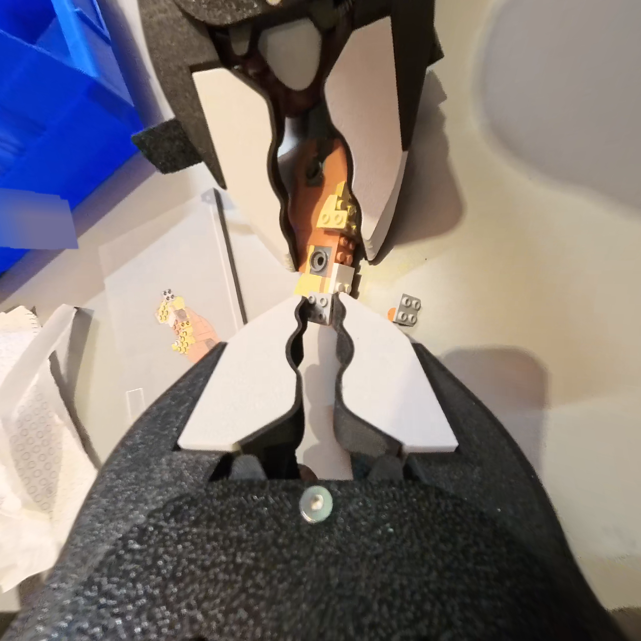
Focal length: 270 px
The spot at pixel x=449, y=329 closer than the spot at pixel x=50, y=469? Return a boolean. True
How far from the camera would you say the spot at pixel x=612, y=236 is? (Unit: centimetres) Close to 12.6 centimeters.
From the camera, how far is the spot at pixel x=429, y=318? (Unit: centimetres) The camera is 15.1 centimeters from the spot at pixel x=429, y=318.
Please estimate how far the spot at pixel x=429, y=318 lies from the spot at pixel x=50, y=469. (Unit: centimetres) That's roughly 32.9 centimeters.
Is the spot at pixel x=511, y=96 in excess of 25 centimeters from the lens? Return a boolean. False
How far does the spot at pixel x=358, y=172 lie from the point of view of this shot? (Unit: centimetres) It's 11.9 centimeters away.
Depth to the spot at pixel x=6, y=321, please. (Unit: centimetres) About 26.0 centimeters.
